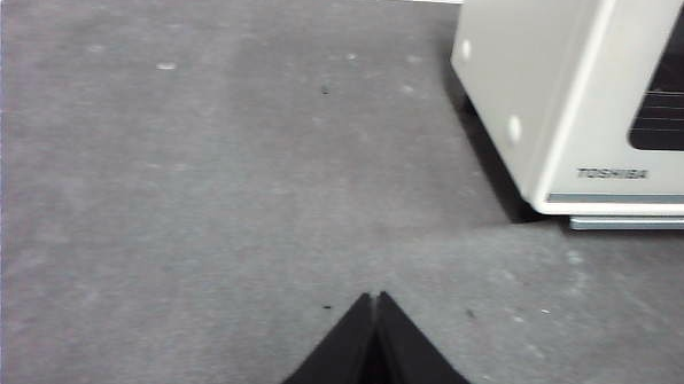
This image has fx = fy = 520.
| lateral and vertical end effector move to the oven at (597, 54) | 104 millimetres right, then 41 millimetres up |
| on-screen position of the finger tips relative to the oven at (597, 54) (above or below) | below |
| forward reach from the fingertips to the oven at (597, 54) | 150 millimetres |
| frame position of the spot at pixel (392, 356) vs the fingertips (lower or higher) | lower |
